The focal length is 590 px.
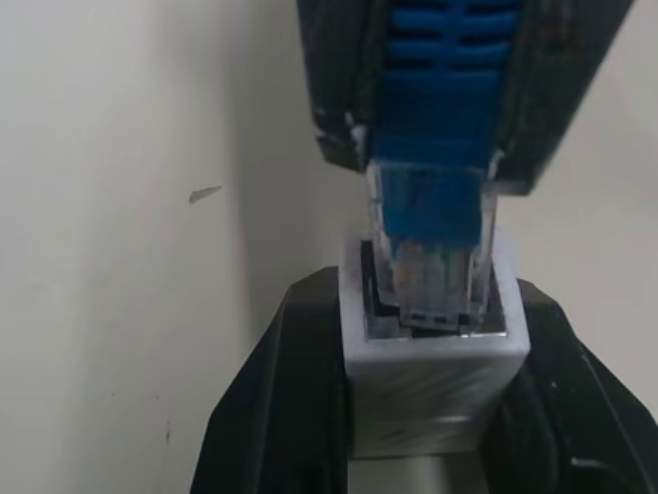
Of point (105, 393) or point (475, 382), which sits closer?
point (475, 382)

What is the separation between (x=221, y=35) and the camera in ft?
0.478

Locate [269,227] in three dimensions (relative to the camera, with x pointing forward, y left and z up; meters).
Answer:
(0.116, 0.011, 0.004)

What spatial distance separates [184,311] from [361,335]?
0.050 m

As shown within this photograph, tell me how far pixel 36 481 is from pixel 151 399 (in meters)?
0.020

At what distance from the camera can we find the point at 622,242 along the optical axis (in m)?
0.111

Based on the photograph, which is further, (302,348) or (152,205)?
(152,205)

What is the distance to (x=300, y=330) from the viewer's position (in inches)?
2.78

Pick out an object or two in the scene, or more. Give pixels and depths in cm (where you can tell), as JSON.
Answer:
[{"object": "white coupler", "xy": [434, 373], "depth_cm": 6.7}, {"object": "clear plug", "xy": [434, 245]}]

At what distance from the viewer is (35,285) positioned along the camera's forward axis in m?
0.111

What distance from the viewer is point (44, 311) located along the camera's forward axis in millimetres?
108

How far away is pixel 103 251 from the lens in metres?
0.114

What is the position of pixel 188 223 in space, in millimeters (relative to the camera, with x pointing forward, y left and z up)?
(117, 27, 5)

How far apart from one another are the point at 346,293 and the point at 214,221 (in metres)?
0.054

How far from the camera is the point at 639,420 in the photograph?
6.1 centimetres

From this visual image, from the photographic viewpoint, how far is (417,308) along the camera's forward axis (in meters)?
0.063

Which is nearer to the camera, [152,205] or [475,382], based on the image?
[475,382]

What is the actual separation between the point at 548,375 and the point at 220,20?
0.122 meters
